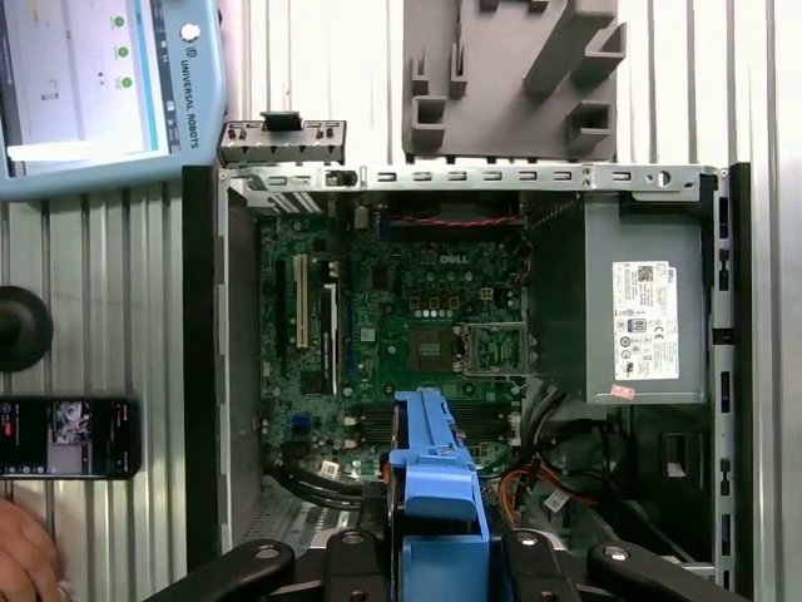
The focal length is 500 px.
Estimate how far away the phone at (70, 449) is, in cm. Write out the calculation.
Physical size ≈ 7.8 cm
Endpoints: (70, 396), (70, 478)
Size in pixels = 478 - 396 = 82 px
Depth = focal length · physical size / size in pixels = 500 · 7.8 / 82 = 47.6 cm
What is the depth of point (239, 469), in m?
0.352
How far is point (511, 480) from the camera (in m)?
0.444
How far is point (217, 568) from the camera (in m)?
0.098
